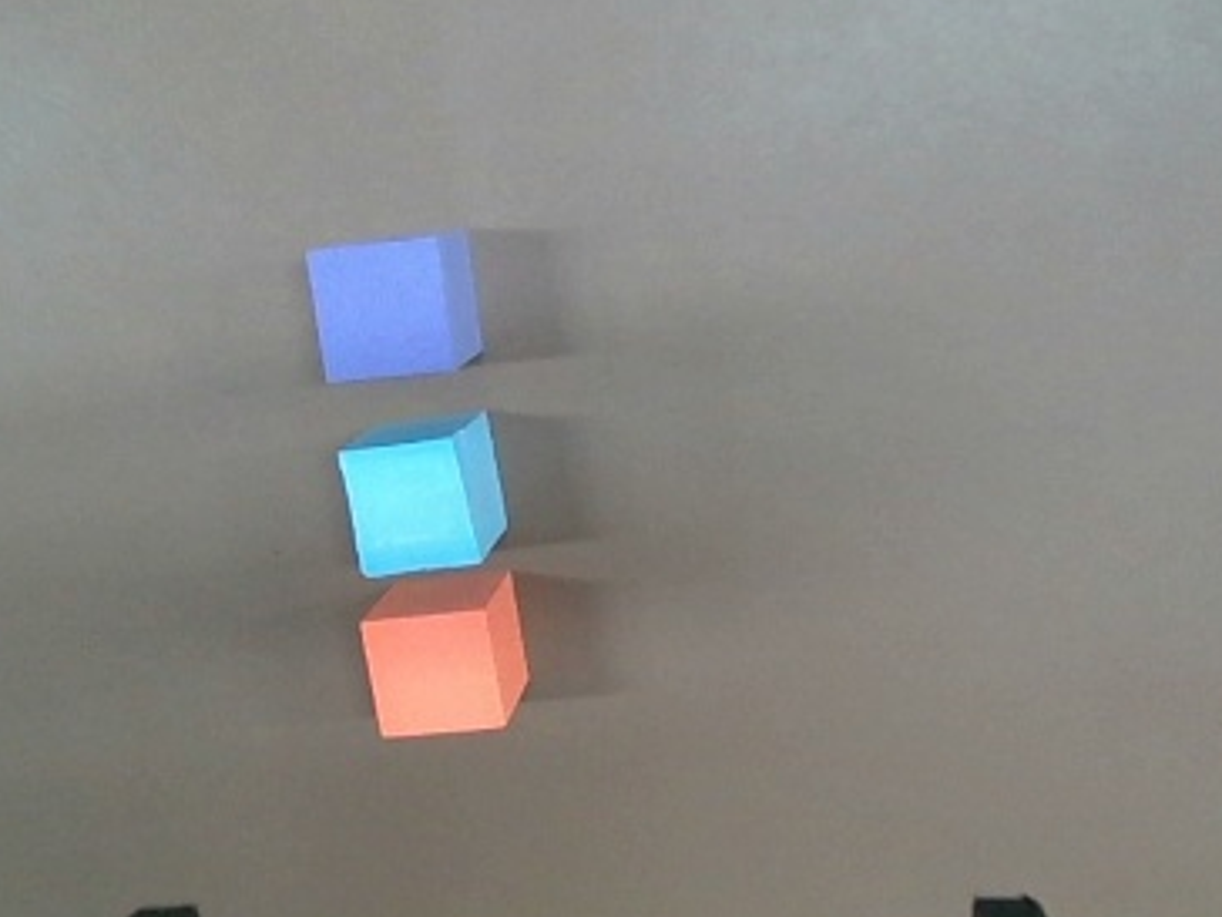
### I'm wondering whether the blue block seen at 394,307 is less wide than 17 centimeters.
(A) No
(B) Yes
B

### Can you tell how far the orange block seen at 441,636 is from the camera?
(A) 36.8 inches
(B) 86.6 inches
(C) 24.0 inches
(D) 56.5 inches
C

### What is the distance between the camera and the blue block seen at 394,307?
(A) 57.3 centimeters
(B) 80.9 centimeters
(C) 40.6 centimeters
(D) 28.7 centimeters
A

